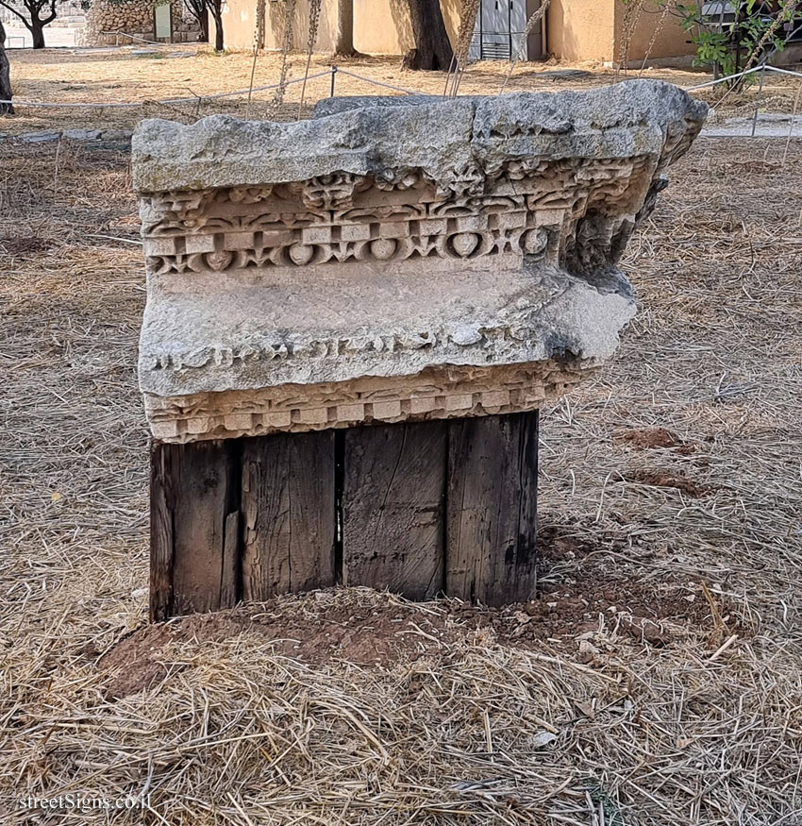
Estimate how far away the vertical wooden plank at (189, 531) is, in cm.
226.8
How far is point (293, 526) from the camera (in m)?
2.299
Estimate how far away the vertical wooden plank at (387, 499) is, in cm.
234.8
